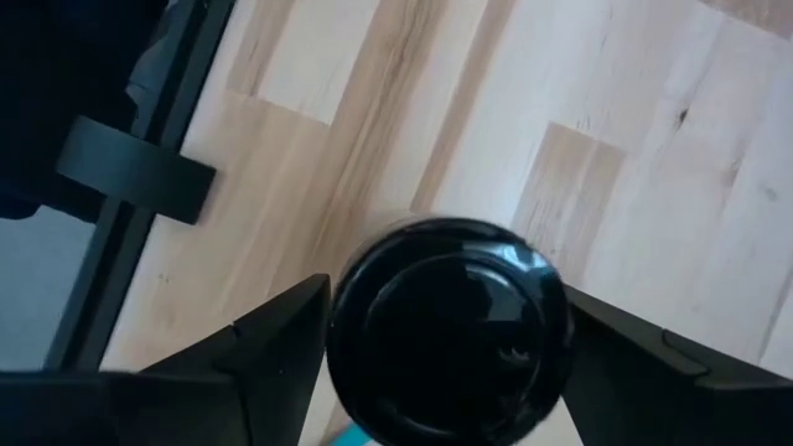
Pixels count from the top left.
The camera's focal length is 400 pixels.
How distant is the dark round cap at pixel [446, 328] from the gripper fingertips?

3.8 centimeters.

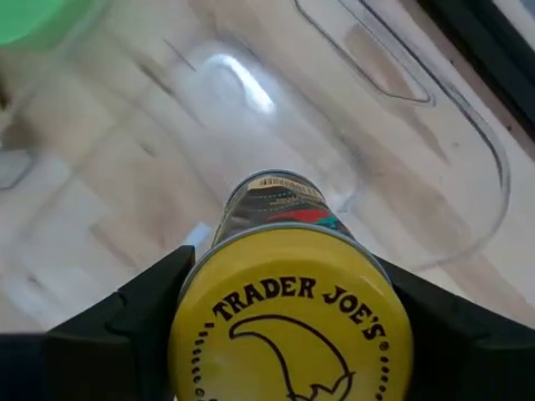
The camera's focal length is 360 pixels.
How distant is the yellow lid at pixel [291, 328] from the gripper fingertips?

4.3 centimeters.

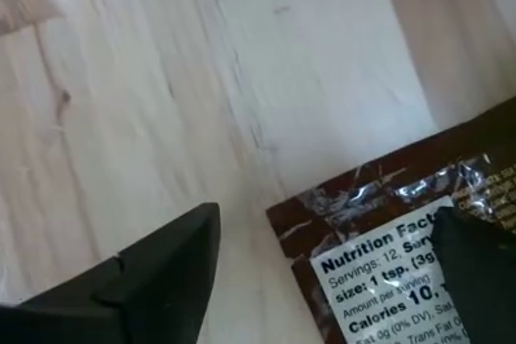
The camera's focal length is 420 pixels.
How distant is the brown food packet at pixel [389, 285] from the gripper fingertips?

2.1 centimeters.

